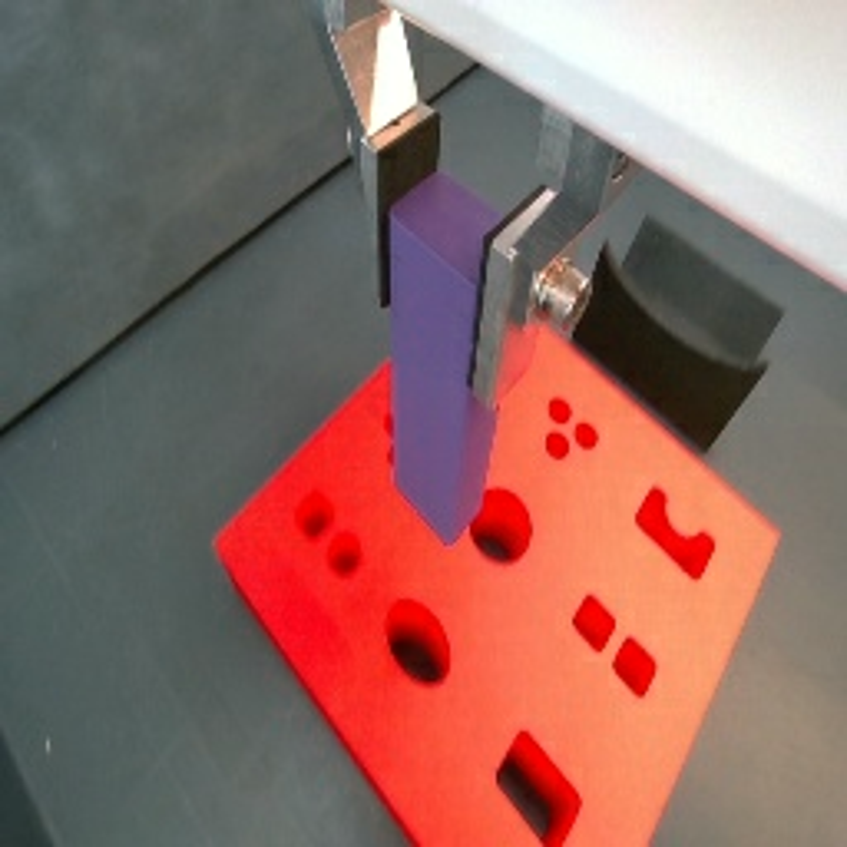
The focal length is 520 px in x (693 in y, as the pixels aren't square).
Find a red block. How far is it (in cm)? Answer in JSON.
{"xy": [547, 676], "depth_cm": 25.4}
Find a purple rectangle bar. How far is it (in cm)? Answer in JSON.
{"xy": [441, 435], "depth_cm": 17.4}
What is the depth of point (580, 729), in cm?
24.5
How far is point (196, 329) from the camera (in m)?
0.400
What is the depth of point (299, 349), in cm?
39.6
